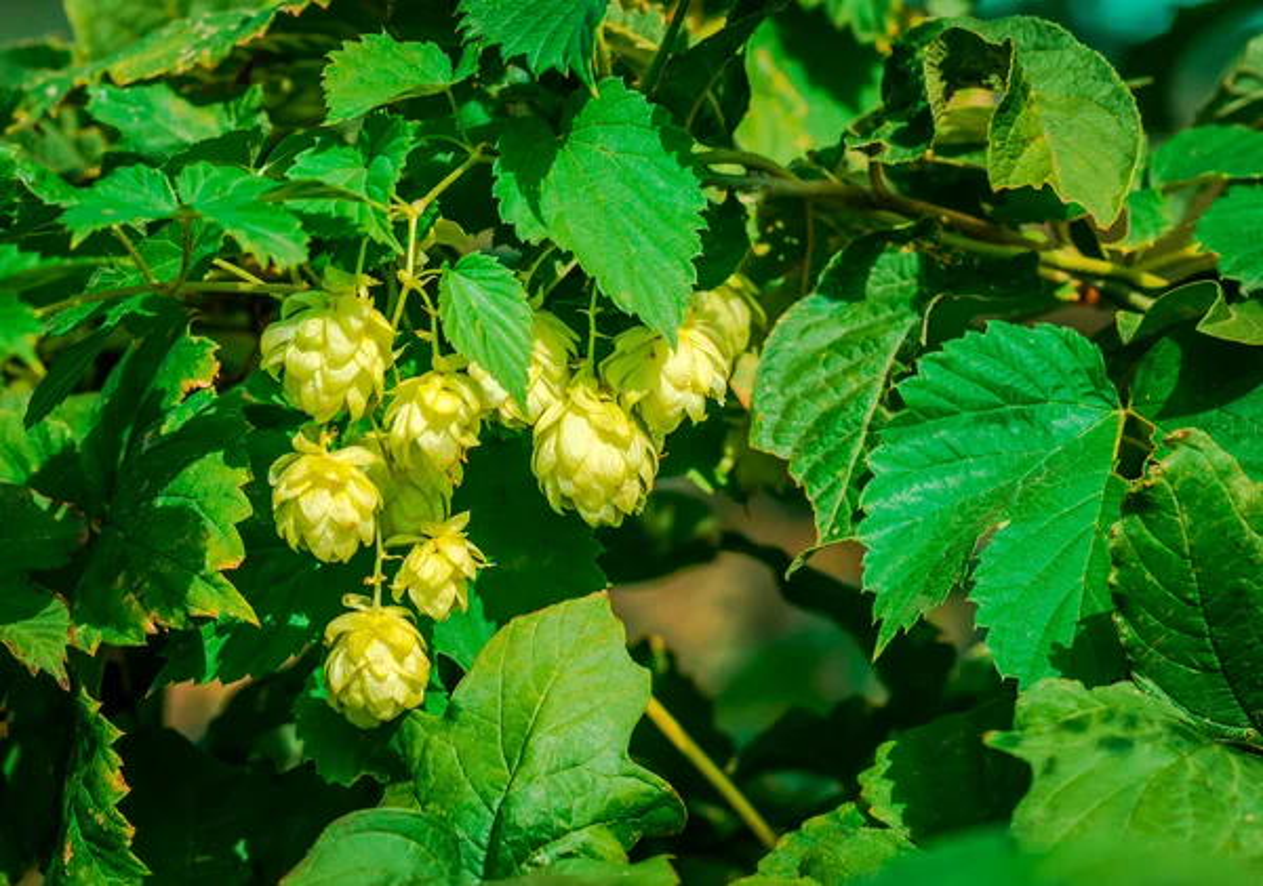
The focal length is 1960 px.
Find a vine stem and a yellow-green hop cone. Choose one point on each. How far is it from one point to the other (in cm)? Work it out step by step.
Vine stem: at (710, 771), depth: about 53.8 cm
Yellow-green hop cone: at (592, 455), depth: about 40.4 cm
Gap in the image plane: about 9.3 cm
Depth gap = 53.8 - 40.4 = 13.4 cm
Total distance = sqrt(gap in the image plane^2 + depth gap^2) = sqrt(9.3^2 + 13.4^2) = 16.3 cm
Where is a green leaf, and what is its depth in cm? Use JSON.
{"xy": [1011, 487], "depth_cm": 43.3}
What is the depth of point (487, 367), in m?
0.393
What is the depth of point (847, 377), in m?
0.473
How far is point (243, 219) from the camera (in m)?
0.371
